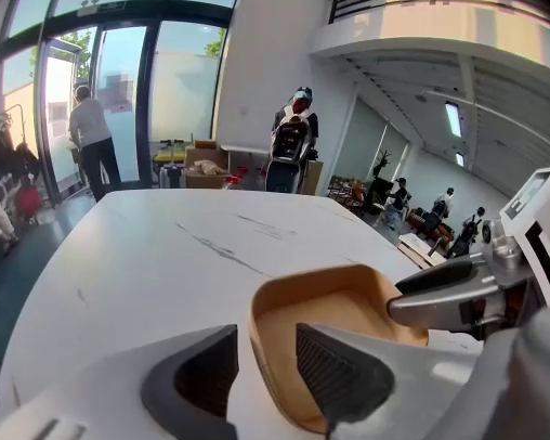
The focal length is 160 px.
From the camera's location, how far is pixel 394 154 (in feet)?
12.82

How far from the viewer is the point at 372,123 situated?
309.1 cm

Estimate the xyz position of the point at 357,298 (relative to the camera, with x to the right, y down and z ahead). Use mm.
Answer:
(103, 93, 175)

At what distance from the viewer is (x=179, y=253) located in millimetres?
189

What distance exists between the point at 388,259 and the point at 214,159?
1863 mm

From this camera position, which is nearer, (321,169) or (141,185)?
(141,185)

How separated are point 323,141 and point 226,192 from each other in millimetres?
2791

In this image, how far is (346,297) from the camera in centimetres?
17.4

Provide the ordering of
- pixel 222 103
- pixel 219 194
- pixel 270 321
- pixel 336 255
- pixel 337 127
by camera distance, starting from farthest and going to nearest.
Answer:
1. pixel 337 127
2. pixel 222 103
3. pixel 219 194
4. pixel 336 255
5. pixel 270 321

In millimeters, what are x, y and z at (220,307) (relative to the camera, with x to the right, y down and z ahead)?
(-54, 85, 141)

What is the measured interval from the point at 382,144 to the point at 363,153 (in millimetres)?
768

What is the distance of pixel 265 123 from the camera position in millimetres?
2125

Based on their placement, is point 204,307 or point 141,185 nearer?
point 204,307

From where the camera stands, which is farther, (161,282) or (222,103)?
(222,103)

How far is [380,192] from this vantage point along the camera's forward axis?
363.3 cm

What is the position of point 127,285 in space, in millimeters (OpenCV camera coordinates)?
(-158, 65, 127)

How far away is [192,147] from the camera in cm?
163.6

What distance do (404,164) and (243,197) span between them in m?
5.81

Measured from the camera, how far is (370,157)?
3584 millimetres

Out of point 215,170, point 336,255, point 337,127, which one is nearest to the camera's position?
point 336,255

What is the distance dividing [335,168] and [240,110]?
7.021ft

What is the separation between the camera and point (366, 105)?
279.7 centimetres

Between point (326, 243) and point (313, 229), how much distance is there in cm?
4.7
